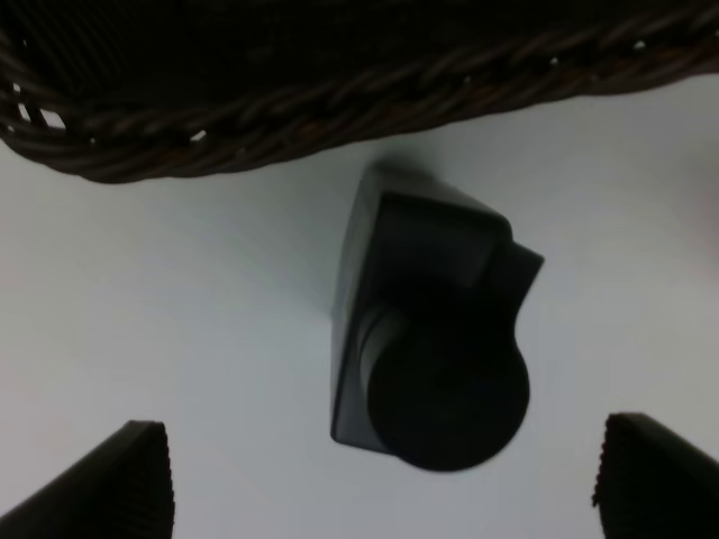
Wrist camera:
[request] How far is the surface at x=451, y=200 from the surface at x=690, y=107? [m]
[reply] 0.124
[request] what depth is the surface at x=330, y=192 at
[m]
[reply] 0.246
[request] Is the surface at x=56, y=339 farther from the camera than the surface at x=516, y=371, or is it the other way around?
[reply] surface at x=56, y=339
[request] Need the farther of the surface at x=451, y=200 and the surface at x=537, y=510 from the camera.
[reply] surface at x=537, y=510
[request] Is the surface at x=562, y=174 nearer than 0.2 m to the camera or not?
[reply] no
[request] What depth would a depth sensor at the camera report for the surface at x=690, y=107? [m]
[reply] 0.246
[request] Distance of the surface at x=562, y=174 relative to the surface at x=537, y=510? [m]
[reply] 0.133
